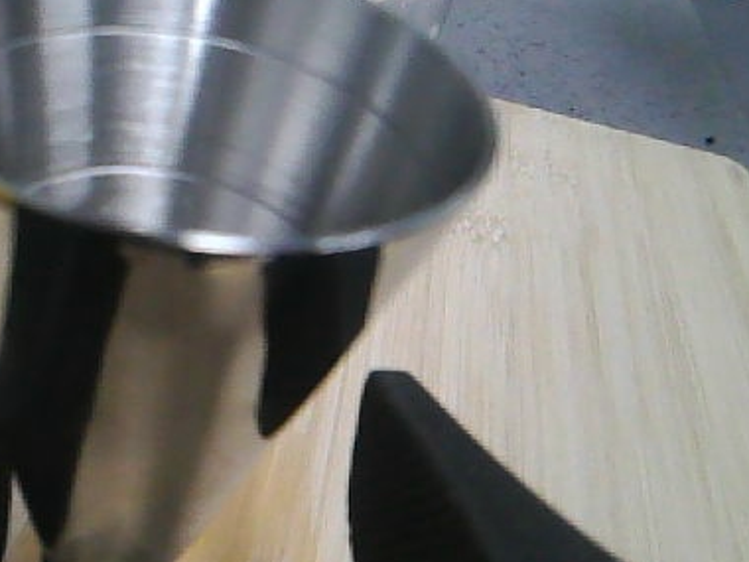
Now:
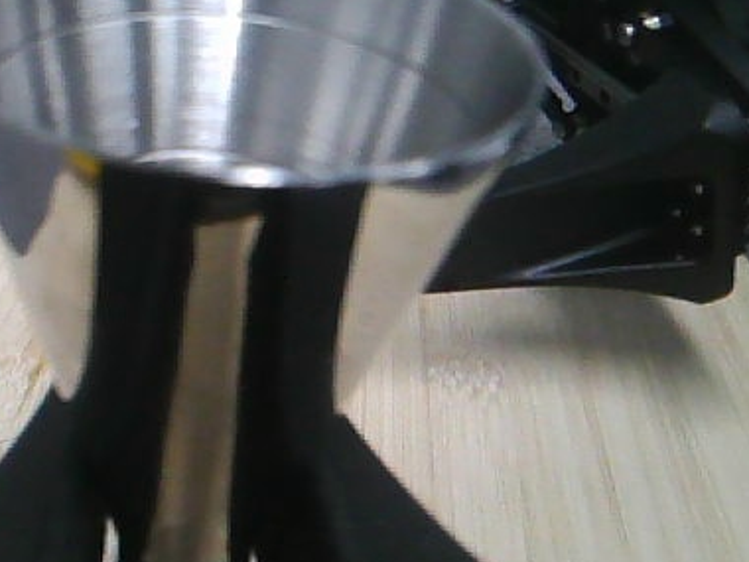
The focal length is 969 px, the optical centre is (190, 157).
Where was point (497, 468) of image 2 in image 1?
[490, 297]
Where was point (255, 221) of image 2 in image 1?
moved
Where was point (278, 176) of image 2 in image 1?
moved
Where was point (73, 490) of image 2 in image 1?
on the gripper
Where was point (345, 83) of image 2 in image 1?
moved
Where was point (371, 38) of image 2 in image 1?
moved
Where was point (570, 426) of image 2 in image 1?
[565, 280]
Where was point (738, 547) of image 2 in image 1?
[706, 399]
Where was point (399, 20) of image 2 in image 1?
moved
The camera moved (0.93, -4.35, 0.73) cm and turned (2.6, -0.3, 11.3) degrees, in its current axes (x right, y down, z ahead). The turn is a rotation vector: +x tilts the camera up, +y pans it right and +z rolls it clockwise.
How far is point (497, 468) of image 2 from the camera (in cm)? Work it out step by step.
In image 1: (490, 297)
Lens distortion: small
Corrected for the turn = (490, 297) rotated by (-2.6, 0.3, -11.3) degrees = (524, 279)
Parallax in y = 279 - 468 = -189 px
Pixels from centre = 279 - 157 = 122 px
Depth = (focal length · move down - pixels from centre · move ahead) / parallax = (969 · (-4.35) - 122 · 0.73) / (-189) = (-4215.15 - 89.06) / (-189) = -4304.21 / (-189) = 22.8 cm
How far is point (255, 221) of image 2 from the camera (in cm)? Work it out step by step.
In image 1: it moved, so can't triangulate
Depth ≈ 5.8 cm
